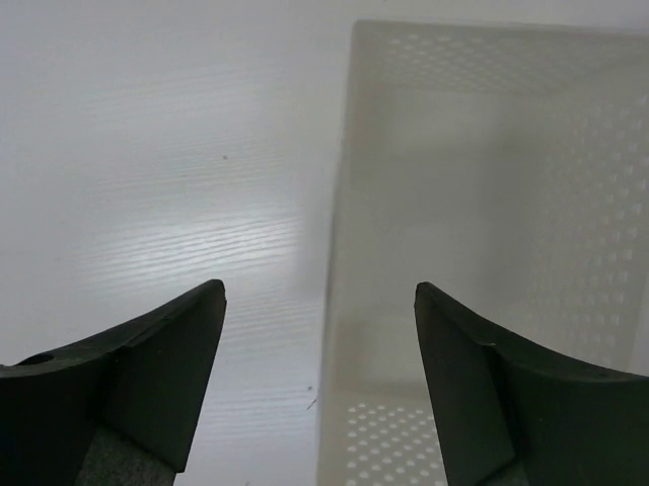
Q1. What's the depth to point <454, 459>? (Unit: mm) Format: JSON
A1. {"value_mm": 100}

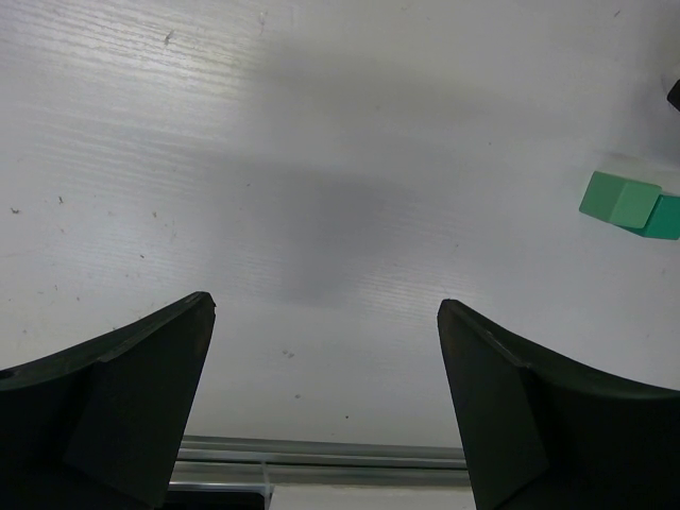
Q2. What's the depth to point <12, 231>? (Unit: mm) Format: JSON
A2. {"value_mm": 239}

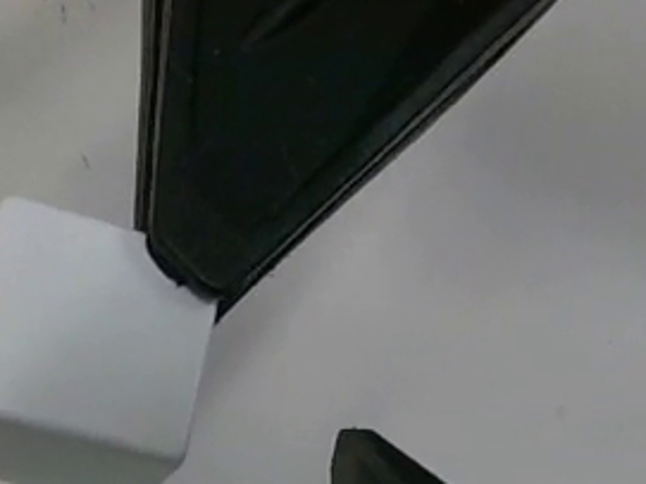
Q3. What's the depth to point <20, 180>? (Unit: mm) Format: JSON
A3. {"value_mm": 366}

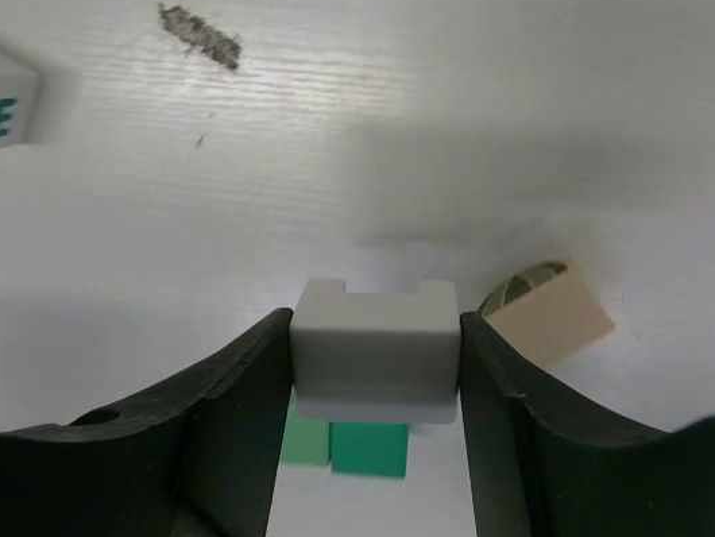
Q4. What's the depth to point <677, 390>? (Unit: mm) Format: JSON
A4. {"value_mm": 210}

